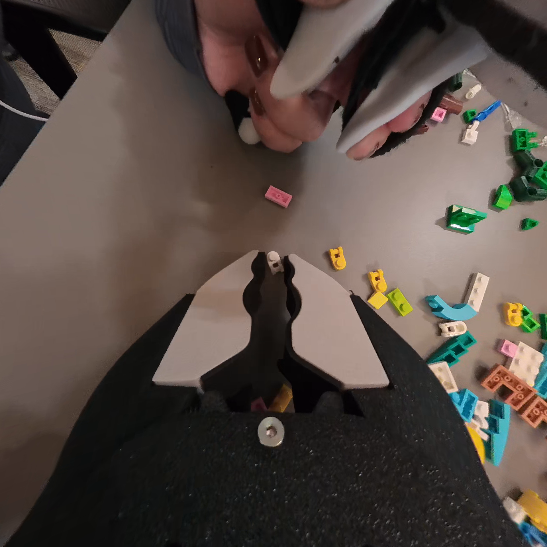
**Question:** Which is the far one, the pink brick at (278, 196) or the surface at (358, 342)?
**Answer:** The pink brick at (278, 196)

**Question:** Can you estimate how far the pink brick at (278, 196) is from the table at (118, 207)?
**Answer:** 10.4 cm

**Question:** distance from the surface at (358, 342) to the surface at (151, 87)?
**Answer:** 21.1 cm

